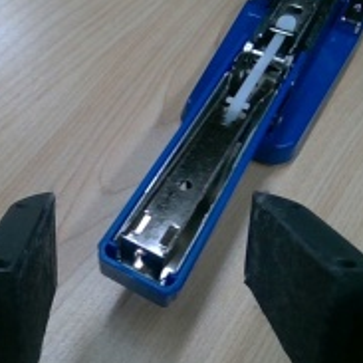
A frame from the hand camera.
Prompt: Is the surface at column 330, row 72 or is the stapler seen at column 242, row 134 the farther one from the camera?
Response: It would be the surface at column 330, row 72.

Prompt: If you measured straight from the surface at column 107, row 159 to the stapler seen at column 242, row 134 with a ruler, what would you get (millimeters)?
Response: About 59 mm apart.

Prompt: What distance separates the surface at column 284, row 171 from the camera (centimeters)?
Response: Its depth is about 18 cm.

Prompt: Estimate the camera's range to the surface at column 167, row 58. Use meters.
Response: The camera is 0.22 m from the surface at column 167, row 58.

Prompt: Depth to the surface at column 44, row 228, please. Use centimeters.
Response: I'd estimate 9 cm.

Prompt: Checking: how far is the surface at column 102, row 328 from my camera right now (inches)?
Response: I'd estimate 5 in.

